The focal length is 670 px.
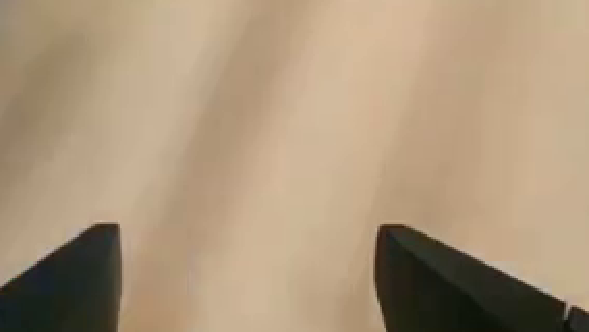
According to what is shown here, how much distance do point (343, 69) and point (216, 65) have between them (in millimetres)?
57

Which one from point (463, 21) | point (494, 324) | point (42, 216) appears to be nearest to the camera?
point (494, 324)

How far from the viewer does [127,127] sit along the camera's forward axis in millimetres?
262

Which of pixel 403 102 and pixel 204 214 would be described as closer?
pixel 204 214

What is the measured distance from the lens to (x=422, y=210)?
297mm

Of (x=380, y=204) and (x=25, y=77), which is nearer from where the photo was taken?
(x=25, y=77)

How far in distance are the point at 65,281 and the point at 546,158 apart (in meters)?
0.28

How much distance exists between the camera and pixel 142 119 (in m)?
0.27

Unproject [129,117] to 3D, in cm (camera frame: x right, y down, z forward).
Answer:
(-6.7, -2.0, 26.3)

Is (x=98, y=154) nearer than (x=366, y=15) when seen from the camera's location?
Yes

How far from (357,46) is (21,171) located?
0.508ft

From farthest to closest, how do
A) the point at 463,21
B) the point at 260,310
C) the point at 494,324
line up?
the point at 463,21
the point at 260,310
the point at 494,324

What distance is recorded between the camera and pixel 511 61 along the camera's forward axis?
33.1 centimetres

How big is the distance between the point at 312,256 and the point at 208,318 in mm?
49

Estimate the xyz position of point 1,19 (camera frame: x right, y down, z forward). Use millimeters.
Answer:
(-118, -59, 254)

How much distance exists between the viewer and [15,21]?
256 millimetres

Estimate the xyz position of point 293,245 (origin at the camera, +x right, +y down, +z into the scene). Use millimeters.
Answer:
(-2, 32, 274)

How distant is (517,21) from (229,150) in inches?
6.27

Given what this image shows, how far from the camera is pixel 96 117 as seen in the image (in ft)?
0.85

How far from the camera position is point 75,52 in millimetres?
261

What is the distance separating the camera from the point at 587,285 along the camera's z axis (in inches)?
12.41

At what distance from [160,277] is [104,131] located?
61 mm

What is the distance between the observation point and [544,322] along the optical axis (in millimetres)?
76
